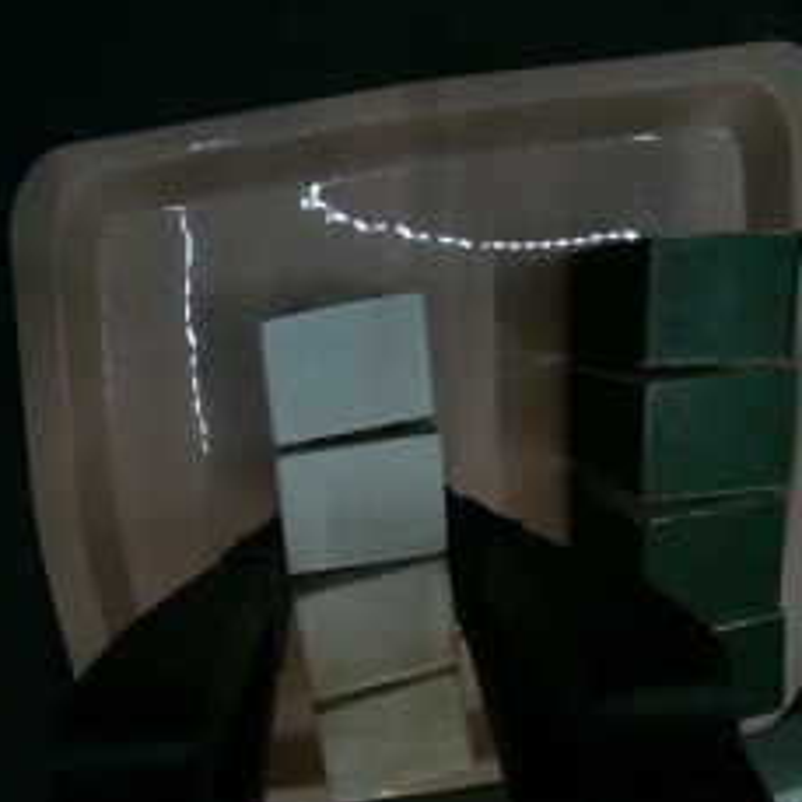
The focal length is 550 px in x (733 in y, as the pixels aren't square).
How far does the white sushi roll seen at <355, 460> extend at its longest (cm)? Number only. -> 3.4
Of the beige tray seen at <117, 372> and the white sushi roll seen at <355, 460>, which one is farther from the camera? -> beige tray
